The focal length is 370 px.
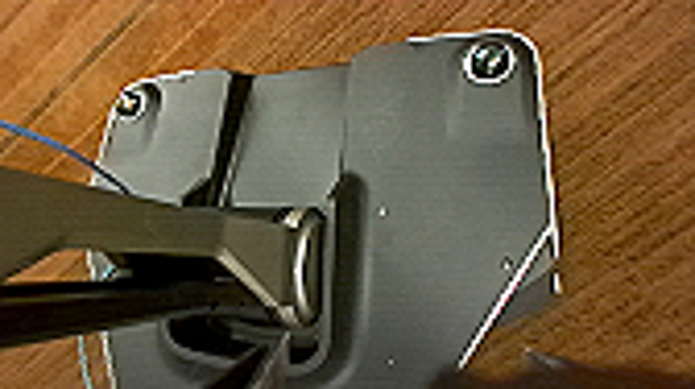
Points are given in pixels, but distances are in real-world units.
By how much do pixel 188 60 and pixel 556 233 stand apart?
2.039ft

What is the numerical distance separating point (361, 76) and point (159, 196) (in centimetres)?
33.0

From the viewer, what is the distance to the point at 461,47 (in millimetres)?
457

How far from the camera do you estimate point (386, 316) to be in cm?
39.2

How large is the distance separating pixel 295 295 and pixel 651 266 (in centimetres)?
54.7

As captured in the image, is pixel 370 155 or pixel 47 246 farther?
pixel 370 155

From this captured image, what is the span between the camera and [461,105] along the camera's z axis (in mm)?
437

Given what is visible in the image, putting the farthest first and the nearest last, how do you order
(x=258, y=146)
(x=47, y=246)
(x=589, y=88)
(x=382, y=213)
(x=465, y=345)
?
(x=589, y=88) → (x=258, y=146) → (x=382, y=213) → (x=465, y=345) → (x=47, y=246)

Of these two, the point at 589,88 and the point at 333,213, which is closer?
the point at 333,213

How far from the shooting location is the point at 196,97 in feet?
1.886

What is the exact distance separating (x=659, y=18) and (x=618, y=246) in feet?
1.109

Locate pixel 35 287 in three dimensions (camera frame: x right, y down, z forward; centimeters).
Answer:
(-17.0, 5.1, 20.4)

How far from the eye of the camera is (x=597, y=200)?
587 mm

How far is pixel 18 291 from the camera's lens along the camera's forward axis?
19.0cm

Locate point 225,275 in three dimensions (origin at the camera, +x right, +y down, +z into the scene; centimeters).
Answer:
(-10.0, 6.7, 30.7)

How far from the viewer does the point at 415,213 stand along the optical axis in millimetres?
414

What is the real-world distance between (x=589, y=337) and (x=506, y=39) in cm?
47.2

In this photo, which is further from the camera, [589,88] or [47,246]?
[589,88]

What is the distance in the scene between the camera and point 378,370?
1.258 feet

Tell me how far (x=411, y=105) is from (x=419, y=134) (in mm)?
39

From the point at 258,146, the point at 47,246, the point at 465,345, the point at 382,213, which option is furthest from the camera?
the point at 258,146

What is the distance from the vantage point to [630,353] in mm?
567

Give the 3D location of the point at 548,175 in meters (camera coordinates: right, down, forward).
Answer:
(0.209, -0.019, 0.388)
